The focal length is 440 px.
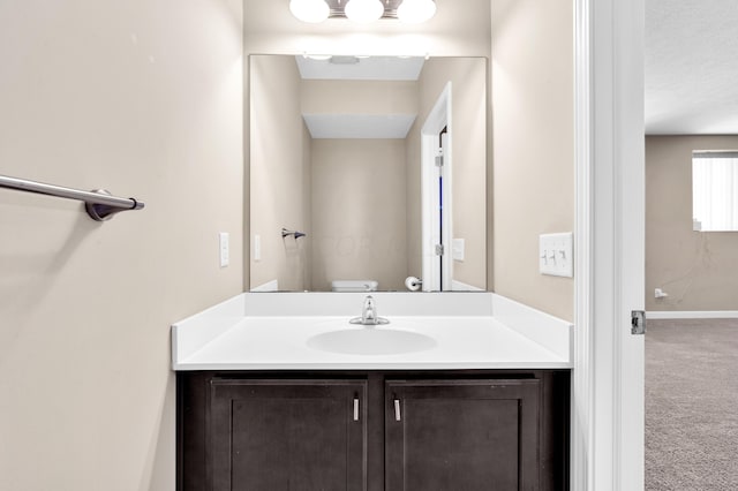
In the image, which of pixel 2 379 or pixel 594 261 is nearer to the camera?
pixel 2 379

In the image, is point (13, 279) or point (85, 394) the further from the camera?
point (85, 394)

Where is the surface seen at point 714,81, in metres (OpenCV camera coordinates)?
(3.05, -1.45, 3.85)

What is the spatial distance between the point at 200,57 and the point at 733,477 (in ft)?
8.84

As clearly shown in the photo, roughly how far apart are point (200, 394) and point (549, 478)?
3.06ft

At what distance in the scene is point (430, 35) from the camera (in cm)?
178

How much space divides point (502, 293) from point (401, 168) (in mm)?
654

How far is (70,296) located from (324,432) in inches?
26.7

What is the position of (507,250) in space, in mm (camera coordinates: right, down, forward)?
(506, 19, 1588)

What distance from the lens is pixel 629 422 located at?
1035 mm

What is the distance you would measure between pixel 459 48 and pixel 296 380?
144cm

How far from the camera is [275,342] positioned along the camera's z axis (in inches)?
52.3

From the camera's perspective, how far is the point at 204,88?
131cm

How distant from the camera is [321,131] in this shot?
5.98 feet

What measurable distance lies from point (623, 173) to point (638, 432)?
617mm

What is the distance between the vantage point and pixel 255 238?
174 cm

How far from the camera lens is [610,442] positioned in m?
1.04

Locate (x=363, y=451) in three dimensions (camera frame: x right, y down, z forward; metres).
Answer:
(-0.01, 0.53, 1.12)

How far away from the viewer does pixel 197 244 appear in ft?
4.10

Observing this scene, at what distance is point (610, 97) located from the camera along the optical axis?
1.03 metres

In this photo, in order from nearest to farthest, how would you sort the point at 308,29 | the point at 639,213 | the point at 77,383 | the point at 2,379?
1. the point at 2,379
2. the point at 77,383
3. the point at 639,213
4. the point at 308,29

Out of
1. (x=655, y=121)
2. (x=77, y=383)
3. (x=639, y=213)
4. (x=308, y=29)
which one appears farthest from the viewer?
(x=655, y=121)

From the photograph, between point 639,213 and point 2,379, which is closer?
point 2,379
